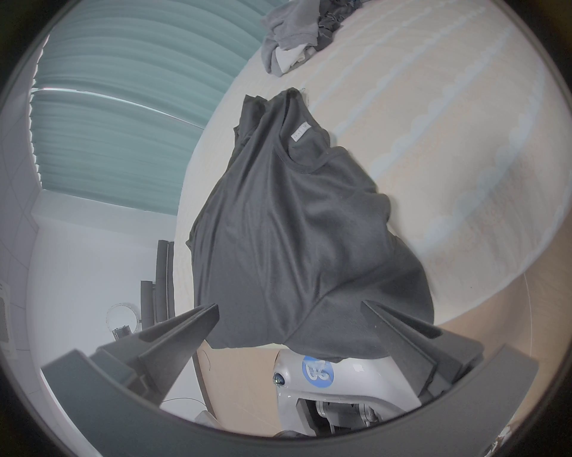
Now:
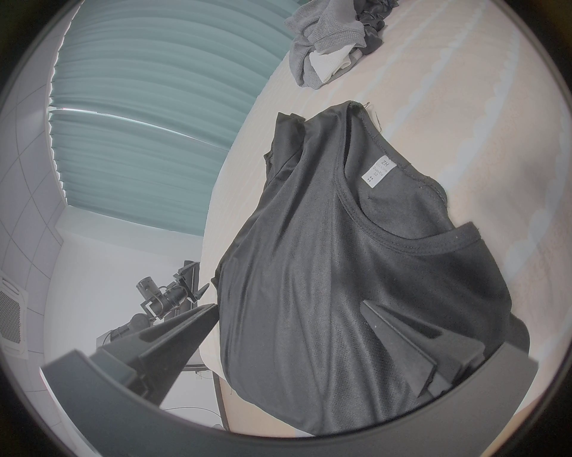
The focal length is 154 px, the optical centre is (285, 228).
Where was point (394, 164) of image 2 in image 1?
[310, 126]
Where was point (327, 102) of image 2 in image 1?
[283, 87]
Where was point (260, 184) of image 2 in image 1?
[230, 152]
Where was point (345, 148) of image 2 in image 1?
[284, 118]
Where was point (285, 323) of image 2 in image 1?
[241, 245]
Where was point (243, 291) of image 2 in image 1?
[213, 237]
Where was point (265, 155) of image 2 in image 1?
[234, 128]
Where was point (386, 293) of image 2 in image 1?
[297, 198]
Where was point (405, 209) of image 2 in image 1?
[309, 149]
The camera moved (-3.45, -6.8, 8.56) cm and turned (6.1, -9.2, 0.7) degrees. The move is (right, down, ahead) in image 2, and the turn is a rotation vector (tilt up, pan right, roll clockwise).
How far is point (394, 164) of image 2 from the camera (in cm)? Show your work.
Same point in image 1: (310, 126)
Lens distortion: too large to triangulate
Depth ≈ 11.6 cm
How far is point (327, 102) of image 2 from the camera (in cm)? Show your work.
Same point in image 1: (283, 87)
Lens distortion: too large to triangulate
Depth ≈ 21.5 cm
